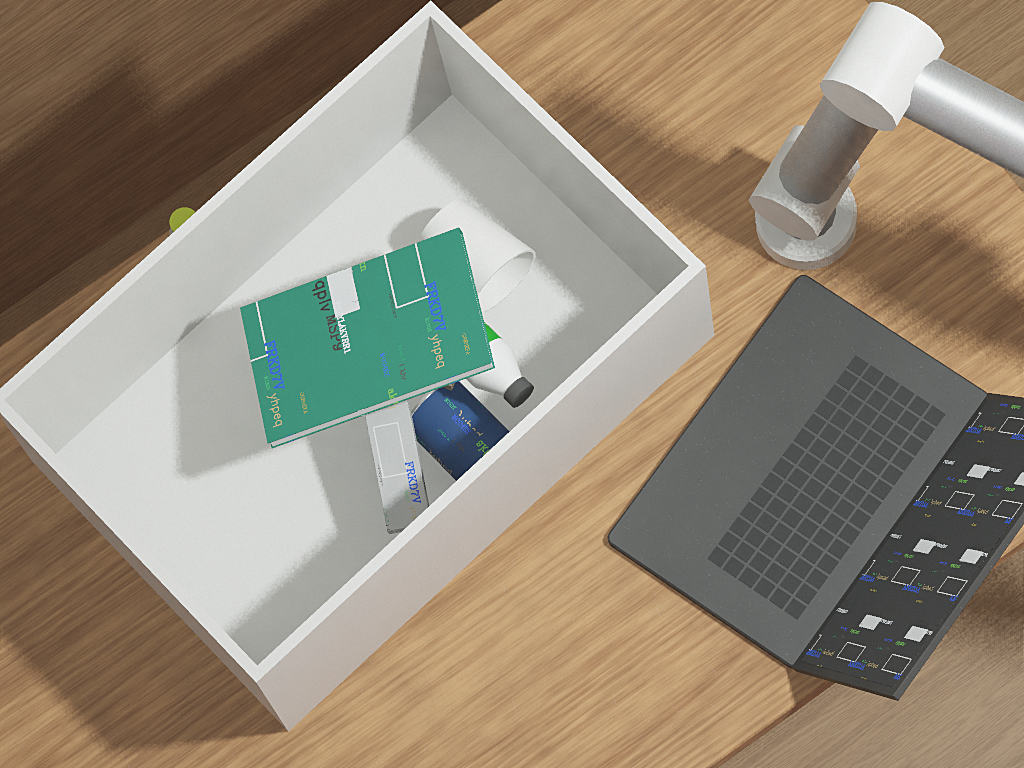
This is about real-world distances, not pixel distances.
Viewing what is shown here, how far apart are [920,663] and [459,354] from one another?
0.551 m

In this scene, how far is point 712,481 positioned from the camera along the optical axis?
4.071 m

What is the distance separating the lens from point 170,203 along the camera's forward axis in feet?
16.603

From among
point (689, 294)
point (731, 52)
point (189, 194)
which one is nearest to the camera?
point (689, 294)

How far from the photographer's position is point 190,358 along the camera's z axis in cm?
417.0

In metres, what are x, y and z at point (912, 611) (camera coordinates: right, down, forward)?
(0.390, 0.222, 3.889)

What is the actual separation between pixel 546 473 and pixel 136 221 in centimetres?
117.1

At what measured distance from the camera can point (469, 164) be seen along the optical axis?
420.8 cm

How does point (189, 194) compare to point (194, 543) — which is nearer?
point (194, 543)

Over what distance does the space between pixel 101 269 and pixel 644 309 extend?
4.277 ft

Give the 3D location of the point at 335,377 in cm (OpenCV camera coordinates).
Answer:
(-17.7, -0.7, 399.1)

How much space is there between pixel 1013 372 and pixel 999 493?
8.55 inches

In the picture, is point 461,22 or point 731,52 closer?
point 731,52

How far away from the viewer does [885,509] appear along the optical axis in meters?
4.047

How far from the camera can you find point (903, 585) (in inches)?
155.05

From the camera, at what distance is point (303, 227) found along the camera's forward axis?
419.8 centimetres

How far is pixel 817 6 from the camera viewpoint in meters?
4.230
